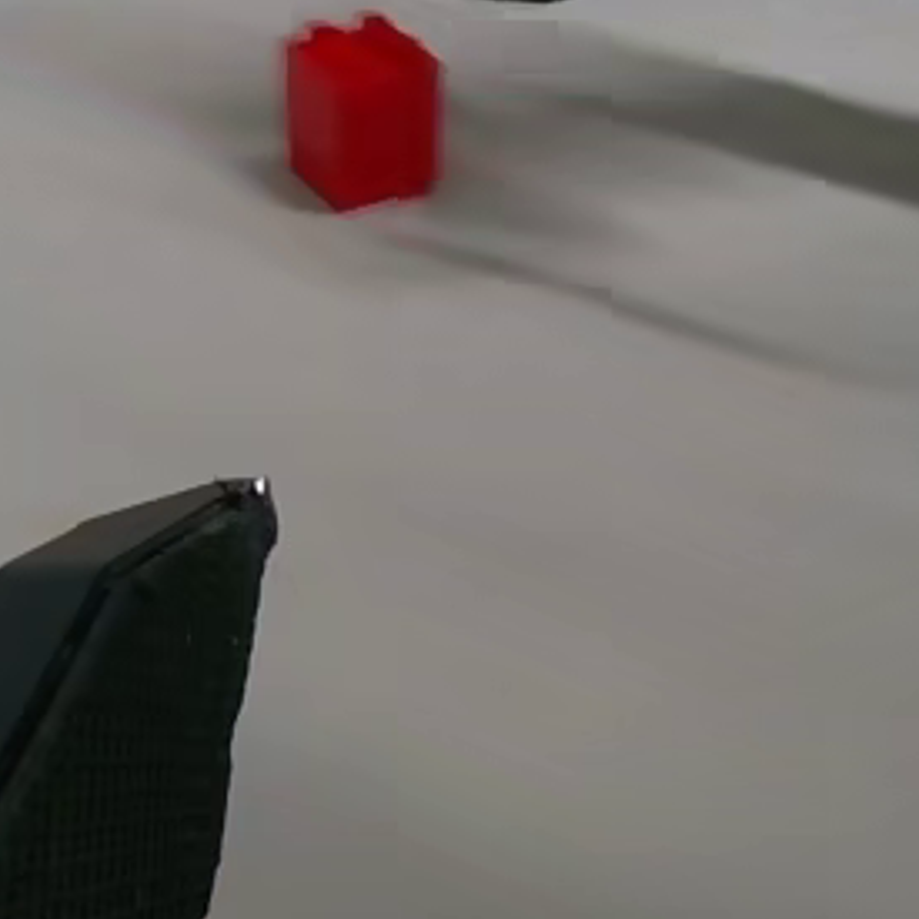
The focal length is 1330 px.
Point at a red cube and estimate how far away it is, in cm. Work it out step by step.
Pixel: (365, 108)
Edge pixels: (364, 15), (364, 208)
Size in pixels = 208 - 15 = 193 px
Real size ~ 5.3 cm
Distance from the camera = focal length * real size / size in pixels = 1330 * 5.3 / 193 = 36.5 cm
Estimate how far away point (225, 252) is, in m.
0.335
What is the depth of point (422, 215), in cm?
35.9
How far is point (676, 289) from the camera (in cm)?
34.5
